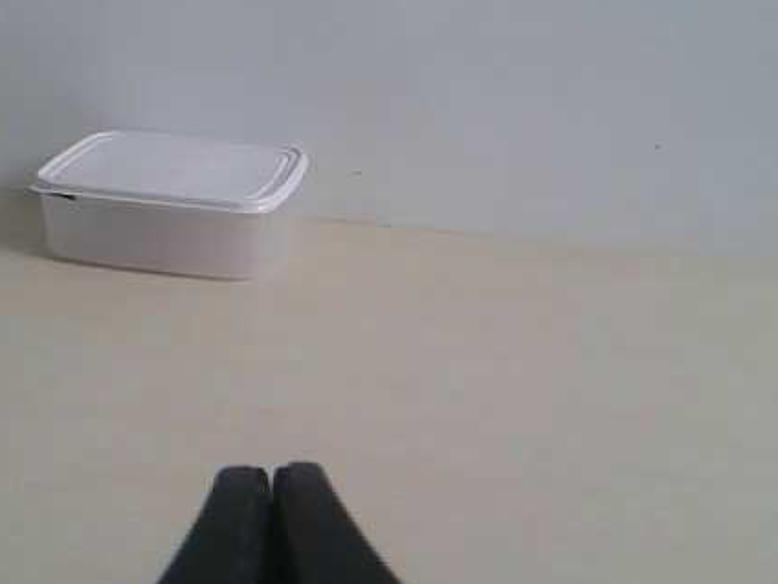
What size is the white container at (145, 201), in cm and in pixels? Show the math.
Real size: about 18.6 cm
Opposite edges: (33, 188), (292, 217)
Apparent size = sqrt((292 - 33)^2 + (217 - 188)^2) = 261 px
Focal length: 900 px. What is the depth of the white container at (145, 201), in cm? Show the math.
Distance = focal length * real size / apparent size = 900 * 18.6 / 261 = 64.1 cm
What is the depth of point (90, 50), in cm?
72.8
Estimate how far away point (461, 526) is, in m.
0.423
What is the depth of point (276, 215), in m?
0.627
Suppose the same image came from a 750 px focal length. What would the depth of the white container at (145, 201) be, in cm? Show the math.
Distance = focal length * real size / apparent size = 750 * 18.6 / 261 = 53.4 cm
